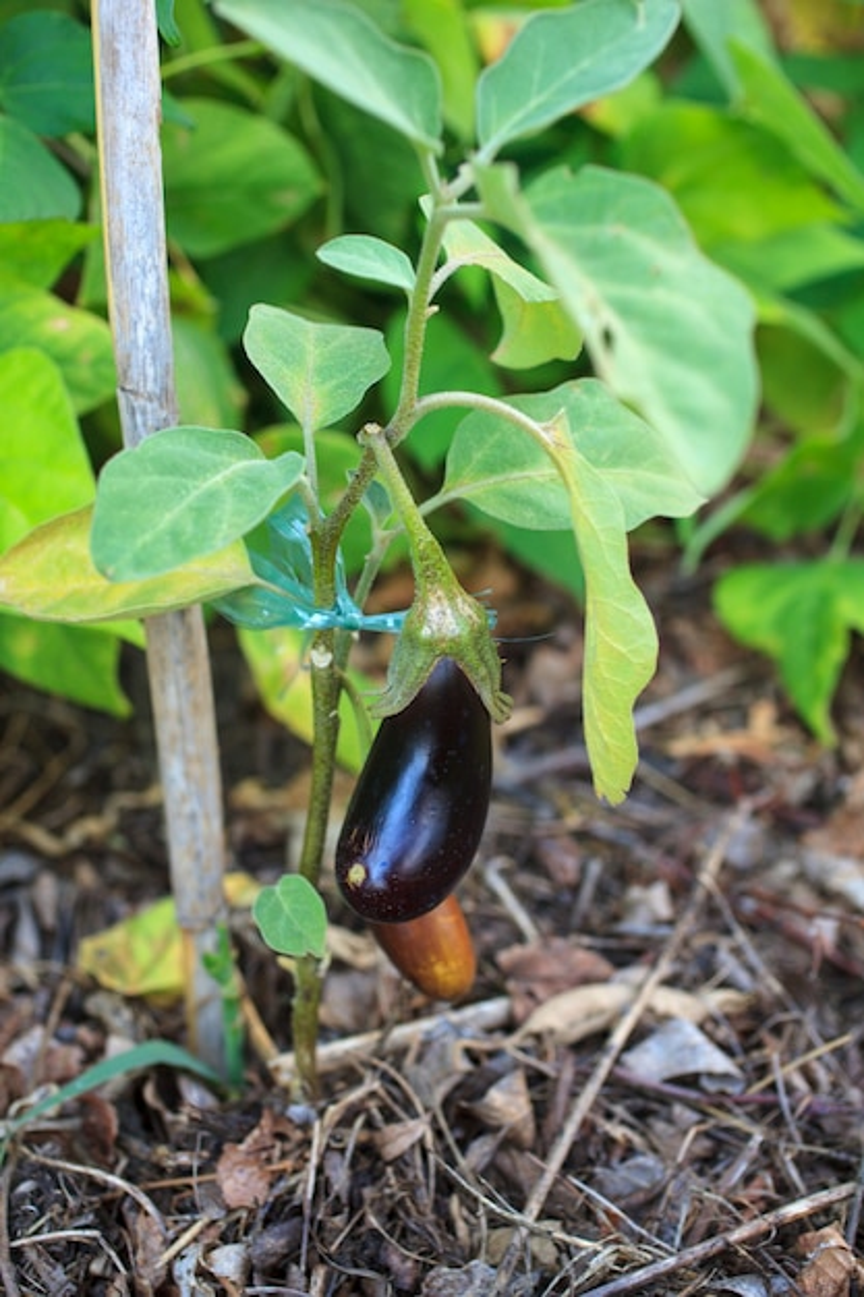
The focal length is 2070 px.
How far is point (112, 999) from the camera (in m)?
0.912
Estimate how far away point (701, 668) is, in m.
1.200
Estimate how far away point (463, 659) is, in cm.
67.5
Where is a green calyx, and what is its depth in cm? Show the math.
Location: (434, 610)
Opposite edges: (380, 427), (494, 719)
Apparent size = √((494 − 380)² + (719 − 427)²) = 313 px
Real size ≈ 10.1 cm
Depth = focal length × real size ÷ apparent size = 2070 × 10.1 ÷ 313 = 66.8 cm
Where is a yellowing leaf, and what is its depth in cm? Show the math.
Location: (150, 947)
Opposite edges: (92, 976), (255, 883)
Apparent size = √((255 − 92)² + (976 − 883)²) = 188 px
Real size ≈ 8.3 cm
Depth = focal length × real size ÷ apparent size = 2070 × 8.3 ÷ 188 = 91.4 cm
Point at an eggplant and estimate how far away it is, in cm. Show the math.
Location: (417, 802)
Opposite edges: (378, 923), (463, 672)
Apparent size = √((463 − 378)² + (923 − 672)²) = 265 px
Real size ≈ 8.9 cm
Depth = focal length × real size ÷ apparent size = 2070 × 8.9 ÷ 265 = 69.5 cm
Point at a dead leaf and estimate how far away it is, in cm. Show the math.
Location: (614, 1003)
Opposite edges: (523, 1024), (746, 995)
Apparent size = √((746 − 523)² + (1024 − 995)²) = 225 px
Real size ≈ 9.7 cm
Depth = focal length × real size ÷ apparent size = 2070 × 9.7 ÷ 225 = 89.2 cm
